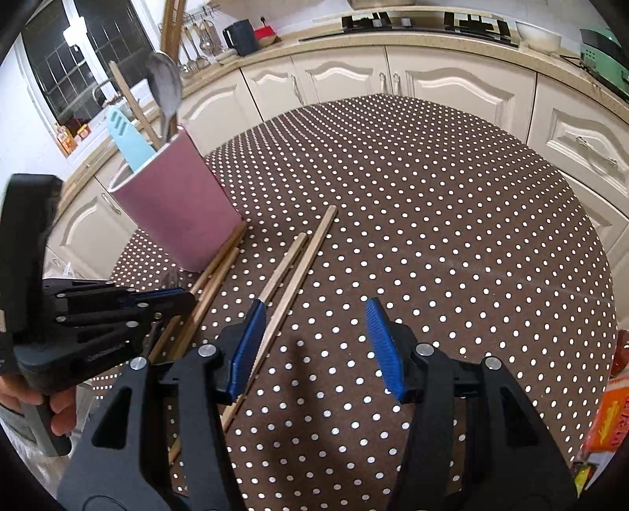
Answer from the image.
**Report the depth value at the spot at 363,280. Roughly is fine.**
roughly 15 centimetres

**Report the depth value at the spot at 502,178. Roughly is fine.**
roughly 17 centimetres

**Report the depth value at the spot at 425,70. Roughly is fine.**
roughly 46 centimetres

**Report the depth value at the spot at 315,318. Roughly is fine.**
roughly 15 centimetres

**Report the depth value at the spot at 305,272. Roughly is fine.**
roughly 17 centimetres

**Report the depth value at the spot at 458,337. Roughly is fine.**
roughly 11 centimetres

